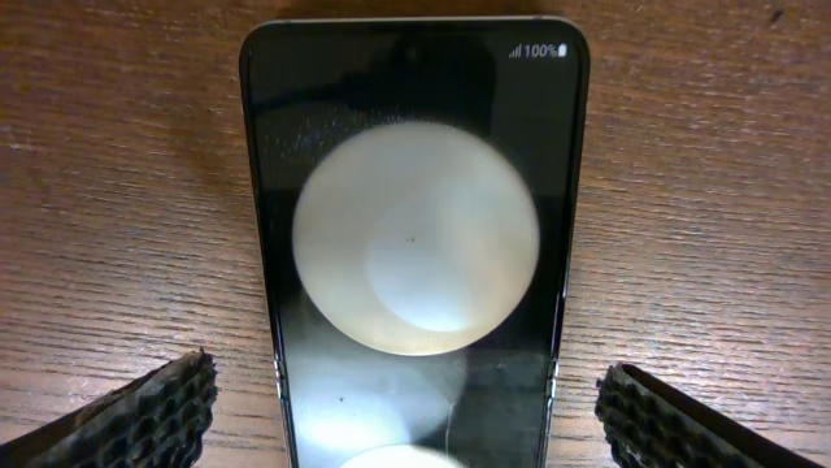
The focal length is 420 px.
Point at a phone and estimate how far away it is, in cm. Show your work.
Location: (416, 247)
Endpoints: (260, 242), (570, 242)
Apparent size = 570 - 260 = 310 px
Physical size ~ 7.2 cm
Depth = focal length * physical size / apparent size = 420 * 7.2 / 310 = 9.8 cm
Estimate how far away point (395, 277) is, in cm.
9.7
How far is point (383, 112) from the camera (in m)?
0.087
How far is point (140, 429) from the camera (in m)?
0.071
